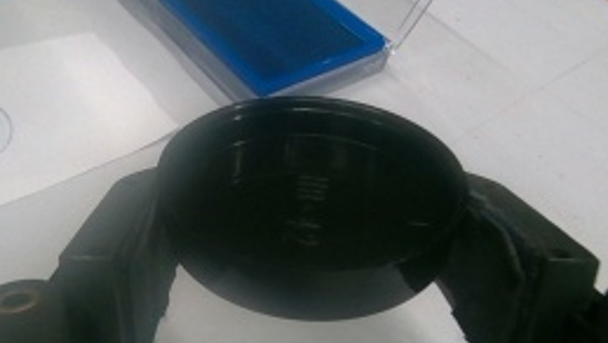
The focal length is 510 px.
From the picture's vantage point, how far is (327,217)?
0.305 ft

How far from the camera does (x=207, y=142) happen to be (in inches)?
3.79

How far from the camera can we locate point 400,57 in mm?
285

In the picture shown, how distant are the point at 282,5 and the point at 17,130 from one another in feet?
0.468

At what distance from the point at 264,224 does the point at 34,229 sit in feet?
0.372

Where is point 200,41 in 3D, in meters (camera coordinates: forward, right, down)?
(0.234, -0.048, -0.060)

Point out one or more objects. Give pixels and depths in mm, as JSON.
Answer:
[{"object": "round black cap", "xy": [311, 198], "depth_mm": 96}]

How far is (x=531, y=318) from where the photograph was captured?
6.7 cm

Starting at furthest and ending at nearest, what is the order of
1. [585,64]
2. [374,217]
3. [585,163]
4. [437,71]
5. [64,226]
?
[585,64] > [437,71] > [585,163] > [64,226] > [374,217]

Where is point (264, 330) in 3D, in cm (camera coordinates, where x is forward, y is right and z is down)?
(16.1, -1.3, 5.1)

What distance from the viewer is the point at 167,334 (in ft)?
0.501

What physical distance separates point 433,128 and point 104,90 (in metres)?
0.153

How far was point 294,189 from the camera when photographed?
9.7 cm

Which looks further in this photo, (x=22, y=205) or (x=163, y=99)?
(x=163, y=99)

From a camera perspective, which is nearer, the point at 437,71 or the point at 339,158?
the point at 339,158

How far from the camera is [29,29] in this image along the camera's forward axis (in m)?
0.235

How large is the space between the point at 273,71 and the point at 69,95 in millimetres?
89

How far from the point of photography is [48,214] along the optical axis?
0.171 meters
